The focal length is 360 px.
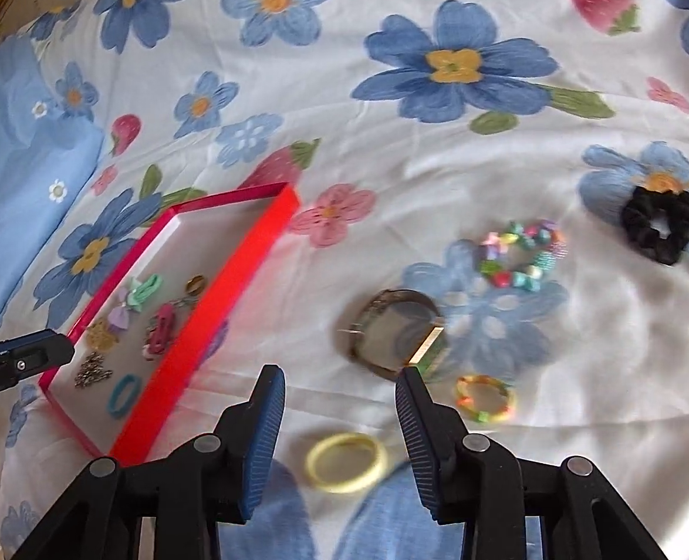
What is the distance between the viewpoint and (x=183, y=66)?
528 millimetres

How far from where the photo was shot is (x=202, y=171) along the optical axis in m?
0.500

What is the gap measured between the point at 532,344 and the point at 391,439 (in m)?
0.094

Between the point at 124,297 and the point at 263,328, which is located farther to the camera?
the point at 124,297

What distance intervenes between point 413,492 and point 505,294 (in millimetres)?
131

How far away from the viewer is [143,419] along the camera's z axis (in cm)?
19.9

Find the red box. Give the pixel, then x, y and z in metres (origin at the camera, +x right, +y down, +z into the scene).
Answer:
(211,314), at (-0.098, 0.025, 0.255)

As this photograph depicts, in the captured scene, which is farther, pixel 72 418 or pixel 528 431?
pixel 72 418

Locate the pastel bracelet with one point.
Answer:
(522, 255)

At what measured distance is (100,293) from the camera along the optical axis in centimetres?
35.4

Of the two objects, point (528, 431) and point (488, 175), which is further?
point (488, 175)

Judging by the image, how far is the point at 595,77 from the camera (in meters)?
0.325

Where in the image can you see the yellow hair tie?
(344, 462)

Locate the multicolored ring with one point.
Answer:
(485, 395)

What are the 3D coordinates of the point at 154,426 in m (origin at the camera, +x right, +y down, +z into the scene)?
(-0.128, 0.099, 0.206)

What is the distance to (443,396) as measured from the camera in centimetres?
17.9

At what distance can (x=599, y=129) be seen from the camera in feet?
0.915

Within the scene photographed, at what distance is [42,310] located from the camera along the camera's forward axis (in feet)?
1.364

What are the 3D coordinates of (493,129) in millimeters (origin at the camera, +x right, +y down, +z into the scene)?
(151, -152, 321)

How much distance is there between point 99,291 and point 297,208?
0.837 ft

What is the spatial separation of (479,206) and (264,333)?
0.609 ft

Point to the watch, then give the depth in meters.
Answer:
(396, 334), 0.217 meters

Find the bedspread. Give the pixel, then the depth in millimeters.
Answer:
(386, 144), 355 millimeters
